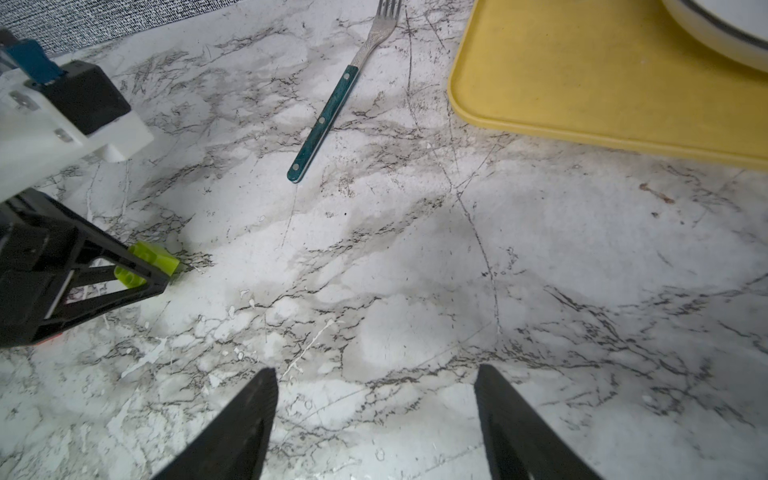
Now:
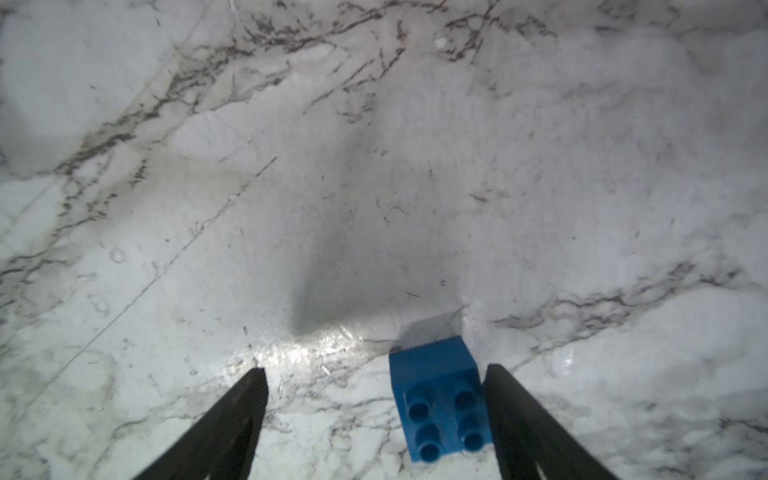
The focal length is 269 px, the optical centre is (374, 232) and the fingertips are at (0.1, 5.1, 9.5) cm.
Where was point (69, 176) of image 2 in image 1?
[372, 389]
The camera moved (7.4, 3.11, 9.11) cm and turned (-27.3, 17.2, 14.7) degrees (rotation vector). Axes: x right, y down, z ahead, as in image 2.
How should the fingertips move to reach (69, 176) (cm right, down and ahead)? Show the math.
Match in image 1: (372, 389)
Lens distortion: small
With the camera's turn undone = (372, 389) rotated by (27.3, -17.2, -14.7) degrees = (315, 254)
Disparity in x = 315 - 69 = 246 px
Pixels from centre = 315 - 374 = -59 px
Depth = (focal length * move right - pixels from centre * move ahead) / disparity = (269 * 7.4 - (-59) * 9.11) / 246 = (1990.6 - (-537.49)) / 246 = 2528.09 / 246 = 10.3 cm
Right of the camera = (x - centre x) * depth / focal length = (69 - 374) * 10.3 / 269 = -11.7 cm
Down from the camera = (y - centre y) * depth / focal length = (176 - 232) * 10.3 / 269 = -2.1 cm
From the fingertips = (right, down, depth) - fingertips = (-11.7, -2.1, 10.3) - (0.1, 5.1, 9.5) = (-11.8, -7.2, 0.8) cm
Is that point where the fingertips would close? no
